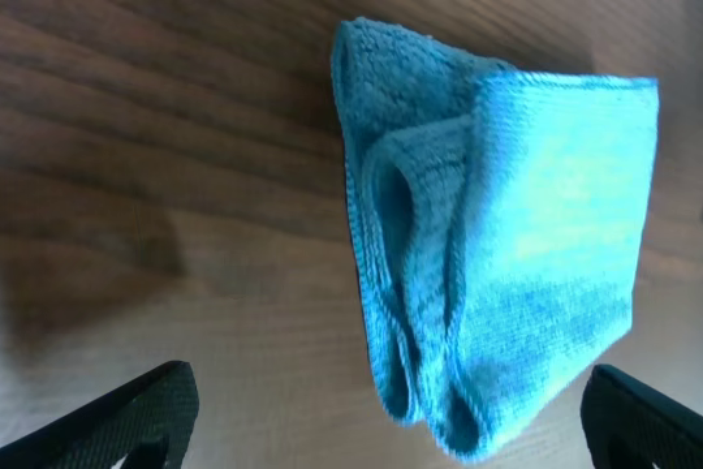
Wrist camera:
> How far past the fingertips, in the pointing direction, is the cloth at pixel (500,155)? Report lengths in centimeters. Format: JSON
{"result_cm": 6.0}
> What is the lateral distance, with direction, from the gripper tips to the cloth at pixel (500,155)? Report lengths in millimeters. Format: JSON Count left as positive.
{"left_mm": -37}
